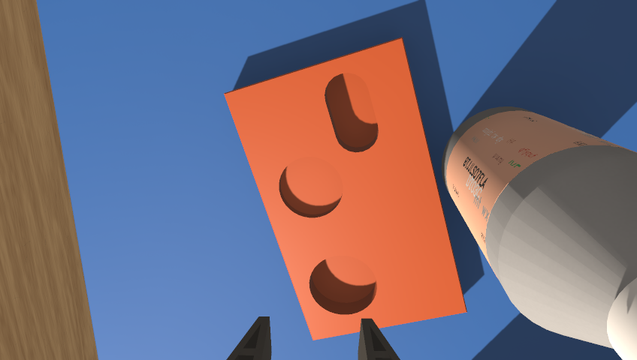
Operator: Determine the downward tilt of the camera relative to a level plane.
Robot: 71°.
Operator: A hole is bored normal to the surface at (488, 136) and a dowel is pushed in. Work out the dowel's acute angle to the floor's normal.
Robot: 90°.
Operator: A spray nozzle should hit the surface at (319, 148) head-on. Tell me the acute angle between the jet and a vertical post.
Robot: 0°.
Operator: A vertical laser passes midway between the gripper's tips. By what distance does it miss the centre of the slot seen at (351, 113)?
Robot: 4.2 centimetres.
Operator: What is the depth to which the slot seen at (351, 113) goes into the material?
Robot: 1.1 centimetres.
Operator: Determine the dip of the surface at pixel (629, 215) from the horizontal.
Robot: 60°.
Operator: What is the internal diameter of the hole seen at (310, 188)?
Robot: 3.4 centimetres.
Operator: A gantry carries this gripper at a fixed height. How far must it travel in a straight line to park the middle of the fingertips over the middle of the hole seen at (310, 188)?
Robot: 1.6 centimetres.
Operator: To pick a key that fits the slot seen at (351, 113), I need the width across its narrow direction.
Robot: 2.2 centimetres.
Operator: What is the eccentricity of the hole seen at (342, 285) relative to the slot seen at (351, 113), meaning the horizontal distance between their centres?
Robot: 9.7 centimetres.
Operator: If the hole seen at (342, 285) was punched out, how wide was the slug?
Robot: 3.8 centimetres.
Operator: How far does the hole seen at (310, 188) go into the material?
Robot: 0.5 centimetres.
